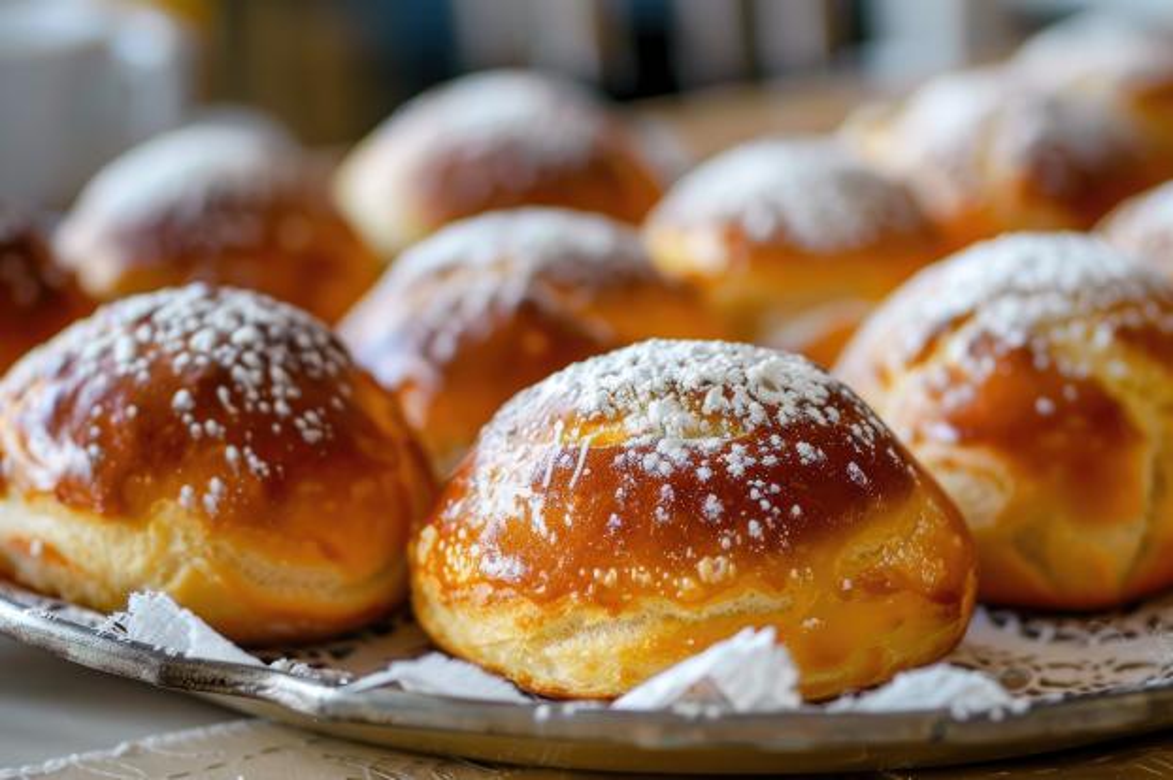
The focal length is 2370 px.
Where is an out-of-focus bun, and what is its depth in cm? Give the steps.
Pixel: (510, 315)
Opposite edges: (359, 360), (653, 270)
Apparent span = sqrt((653 - 359)^2 + (360 - 270)^2) = 307 px
True span ≈ 6.0 cm
Depth = focal length * true span / apparent span = 2370 * 6.0 / 307 = 46.3 cm
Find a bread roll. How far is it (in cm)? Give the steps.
Pixel: (691, 526)
Opposite edges: (415, 534), (962, 526)
Apparent span = sqrt((962 - 415)^2 + (534 - 526)^2) = 547 px
True span ≈ 8.4 cm
Depth = focal length * true span / apparent span = 2370 * 8.4 / 547 = 36.4 cm
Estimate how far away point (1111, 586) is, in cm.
40.2
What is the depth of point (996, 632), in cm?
39.5
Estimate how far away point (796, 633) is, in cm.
35.6
